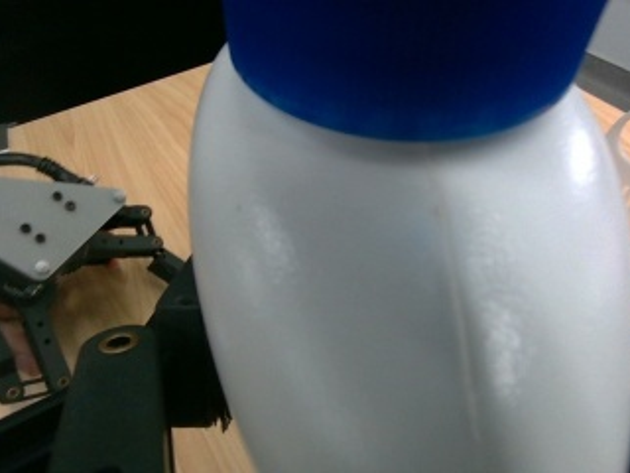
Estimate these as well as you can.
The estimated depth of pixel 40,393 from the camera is 9.0 in.
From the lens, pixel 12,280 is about 8.7 in away.
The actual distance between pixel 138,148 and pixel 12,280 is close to 9.1 in.
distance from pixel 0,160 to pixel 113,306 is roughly 5.0 in
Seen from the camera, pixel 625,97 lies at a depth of 57.2 in.
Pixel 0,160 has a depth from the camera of 8.8 in.
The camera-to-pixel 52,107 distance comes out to 45.8 in.
